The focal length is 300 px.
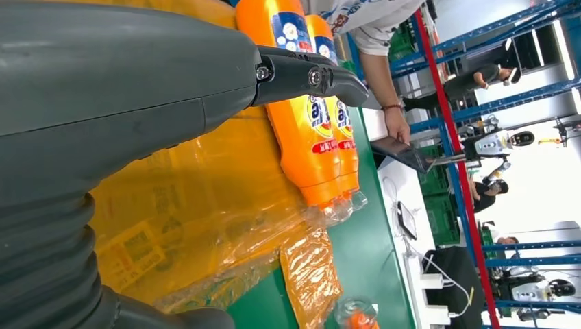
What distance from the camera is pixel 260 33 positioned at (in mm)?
344

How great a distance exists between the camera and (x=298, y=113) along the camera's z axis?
34.2 cm

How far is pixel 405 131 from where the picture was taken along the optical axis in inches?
38.55

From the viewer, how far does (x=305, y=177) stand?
369 millimetres

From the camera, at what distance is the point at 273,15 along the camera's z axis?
0.34 metres

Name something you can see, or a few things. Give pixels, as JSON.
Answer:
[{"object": "sheet", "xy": [192, 226]}]

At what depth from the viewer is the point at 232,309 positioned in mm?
283
